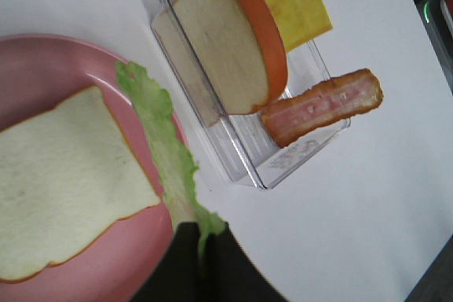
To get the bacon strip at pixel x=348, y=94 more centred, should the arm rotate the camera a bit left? no
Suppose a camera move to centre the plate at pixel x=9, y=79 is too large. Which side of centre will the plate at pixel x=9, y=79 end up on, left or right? right
